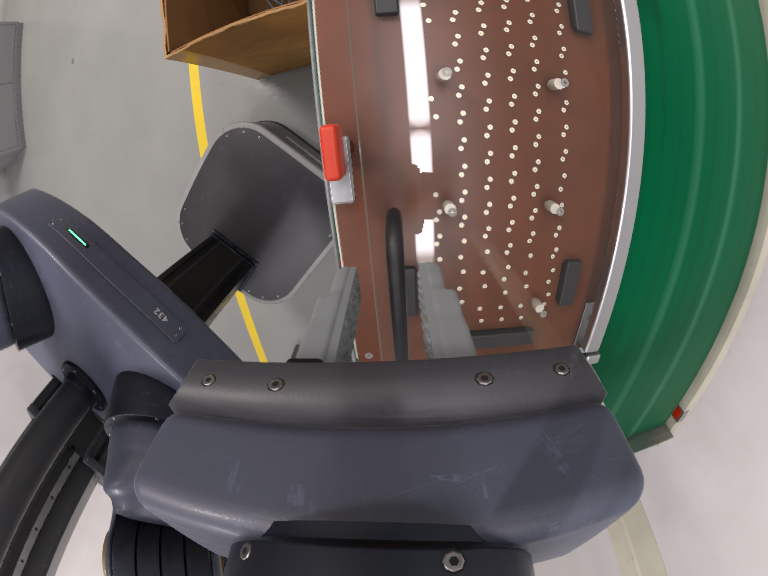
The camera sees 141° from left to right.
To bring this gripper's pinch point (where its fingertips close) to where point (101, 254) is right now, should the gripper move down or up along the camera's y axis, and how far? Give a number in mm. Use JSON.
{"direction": "up", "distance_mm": 32}

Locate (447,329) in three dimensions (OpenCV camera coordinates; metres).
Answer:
(0.022, 0.014, 0.106)

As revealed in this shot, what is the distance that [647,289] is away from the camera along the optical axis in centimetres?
34.6

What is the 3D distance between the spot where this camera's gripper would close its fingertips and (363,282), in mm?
90

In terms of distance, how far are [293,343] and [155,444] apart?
137.1 centimetres

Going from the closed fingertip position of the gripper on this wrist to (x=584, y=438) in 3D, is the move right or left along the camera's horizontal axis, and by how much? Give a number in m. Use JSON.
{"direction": "right", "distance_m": 0.038}

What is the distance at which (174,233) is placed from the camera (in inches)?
43.61

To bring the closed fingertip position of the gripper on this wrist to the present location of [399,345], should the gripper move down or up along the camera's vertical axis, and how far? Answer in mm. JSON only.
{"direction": "down", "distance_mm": 40}

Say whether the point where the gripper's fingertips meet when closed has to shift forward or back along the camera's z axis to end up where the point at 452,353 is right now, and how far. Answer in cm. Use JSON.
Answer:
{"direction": "back", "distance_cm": 6.9}

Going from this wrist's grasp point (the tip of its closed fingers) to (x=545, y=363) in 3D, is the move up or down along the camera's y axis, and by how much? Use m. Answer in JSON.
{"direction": "down", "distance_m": 0.023}

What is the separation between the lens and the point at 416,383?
7.0 cm

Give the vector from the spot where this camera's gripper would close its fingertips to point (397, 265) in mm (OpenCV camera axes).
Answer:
(5, -9, 4)

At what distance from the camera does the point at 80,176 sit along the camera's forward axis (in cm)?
95.1

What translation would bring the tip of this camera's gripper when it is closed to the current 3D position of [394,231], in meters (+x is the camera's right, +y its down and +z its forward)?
(0.003, -0.027, 0.001)

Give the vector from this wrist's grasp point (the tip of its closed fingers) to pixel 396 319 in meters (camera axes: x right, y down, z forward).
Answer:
(0.005, 0.022, 0.022)

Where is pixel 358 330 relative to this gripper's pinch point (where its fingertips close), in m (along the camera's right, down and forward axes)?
(-0.025, 0.041, 0.111)

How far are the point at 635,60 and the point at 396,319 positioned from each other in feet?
0.833

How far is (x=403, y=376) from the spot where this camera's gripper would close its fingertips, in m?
0.095

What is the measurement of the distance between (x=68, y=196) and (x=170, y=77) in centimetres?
93.8

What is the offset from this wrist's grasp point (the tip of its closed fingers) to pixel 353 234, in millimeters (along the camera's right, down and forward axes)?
(-25, -37, 68)
